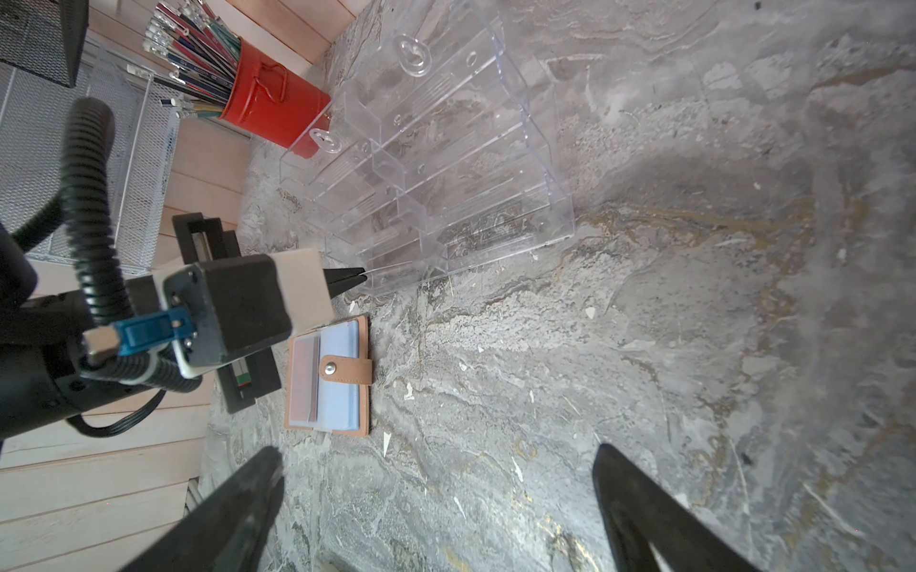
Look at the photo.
end effector to the red card @ x=304, y=377 axial ... 22.0 cm.
the red card @ x=304, y=377 left or right of hand ... Left.
